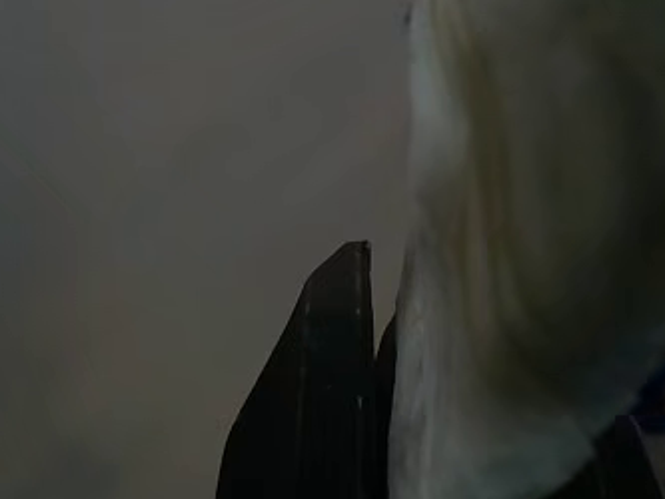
Point 294,336 has a depth from the camera of 80 mm.
From the viewpoint of this photo, point 264,466 is 69 mm away.
The real-world distance between point 294,336 and point 618,8 is approximately 45 mm.
Point 618,8 lies at roughly 47 mm from the camera.
In camera coordinates, point 558,56 has a depth of 47 mm.
Measured in 3D, the distance from point 264,466 to point 348,480 is 7 mm.
